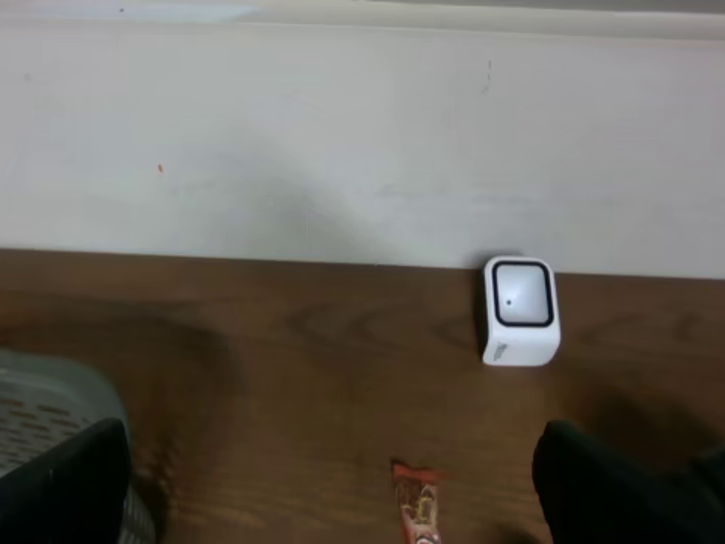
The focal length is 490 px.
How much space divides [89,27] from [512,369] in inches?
23.93

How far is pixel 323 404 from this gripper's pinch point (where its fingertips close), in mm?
521

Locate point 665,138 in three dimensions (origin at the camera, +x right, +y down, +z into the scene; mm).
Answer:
(327, -145, 552)

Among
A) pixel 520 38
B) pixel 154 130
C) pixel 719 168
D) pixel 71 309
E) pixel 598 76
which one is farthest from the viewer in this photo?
pixel 71 309

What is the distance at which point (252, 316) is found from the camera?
665mm

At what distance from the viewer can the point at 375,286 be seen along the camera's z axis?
0.709m

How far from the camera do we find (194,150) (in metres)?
0.559

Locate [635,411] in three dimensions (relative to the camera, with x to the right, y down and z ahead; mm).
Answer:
(335, 173, 625)

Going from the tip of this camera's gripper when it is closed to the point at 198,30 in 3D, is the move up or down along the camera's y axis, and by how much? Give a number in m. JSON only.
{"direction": "up", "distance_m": 0.258}

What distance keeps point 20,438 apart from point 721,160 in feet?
2.505

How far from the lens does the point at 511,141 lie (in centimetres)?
55.3

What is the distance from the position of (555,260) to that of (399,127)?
1.098 ft

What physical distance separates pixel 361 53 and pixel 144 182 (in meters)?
0.318

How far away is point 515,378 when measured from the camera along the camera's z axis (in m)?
0.639

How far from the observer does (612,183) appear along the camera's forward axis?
605mm

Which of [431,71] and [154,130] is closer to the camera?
[431,71]

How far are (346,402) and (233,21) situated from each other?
1.419 feet

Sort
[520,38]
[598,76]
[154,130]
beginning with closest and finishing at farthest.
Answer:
[520,38]
[598,76]
[154,130]

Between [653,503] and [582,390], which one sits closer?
[653,503]

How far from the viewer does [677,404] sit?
0.635 m

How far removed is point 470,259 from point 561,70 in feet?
0.982

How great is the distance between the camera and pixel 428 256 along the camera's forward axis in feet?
2.361

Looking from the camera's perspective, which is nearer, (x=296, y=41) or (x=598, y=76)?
(x=296, y=41)

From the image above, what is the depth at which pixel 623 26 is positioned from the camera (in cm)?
44.3

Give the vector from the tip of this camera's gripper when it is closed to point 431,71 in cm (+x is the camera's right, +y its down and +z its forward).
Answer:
(7.4, -22.9, 38.7)

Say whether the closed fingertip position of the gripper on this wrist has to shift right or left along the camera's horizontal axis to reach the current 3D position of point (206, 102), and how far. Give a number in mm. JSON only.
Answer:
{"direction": "left", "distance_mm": 157}

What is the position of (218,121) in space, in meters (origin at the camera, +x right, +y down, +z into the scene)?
(-0.159, -0.165, 0.528)
